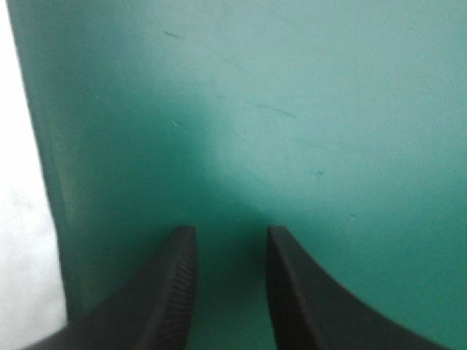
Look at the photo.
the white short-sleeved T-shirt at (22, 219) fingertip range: 6.8 cm.
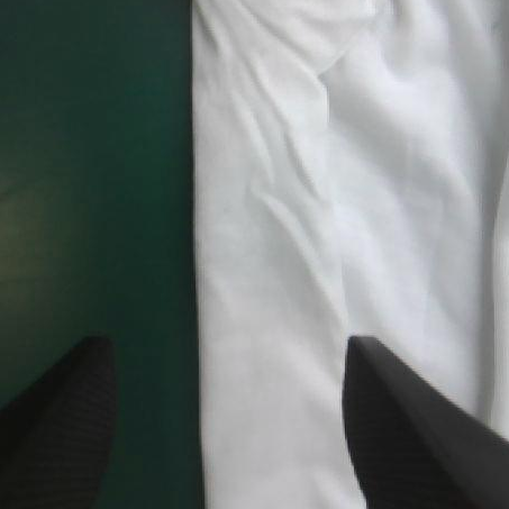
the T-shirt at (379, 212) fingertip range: 8.7 cm.
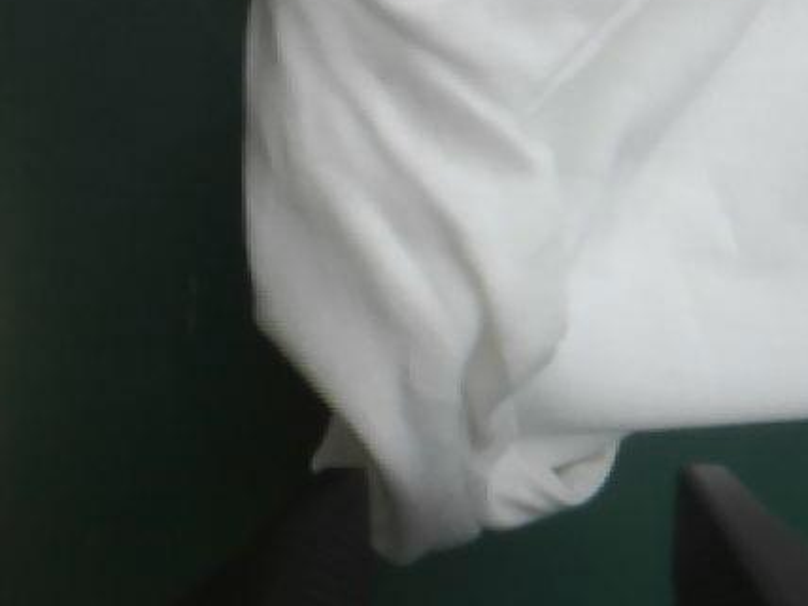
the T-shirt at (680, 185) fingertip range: 6.5 cm.
